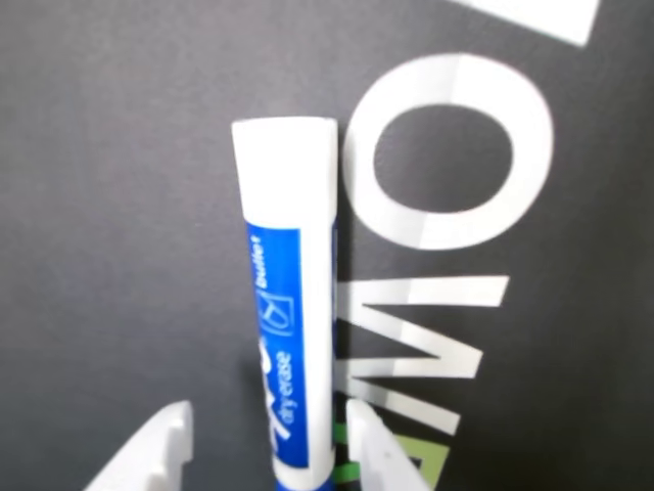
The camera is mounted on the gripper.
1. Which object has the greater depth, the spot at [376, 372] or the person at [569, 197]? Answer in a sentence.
This photo doesn't show any person.
2. Between the spot at [546, 270] and the marker at [291, 337], what's the distance? Answer in a sentence.
I'd say 2.2 in.
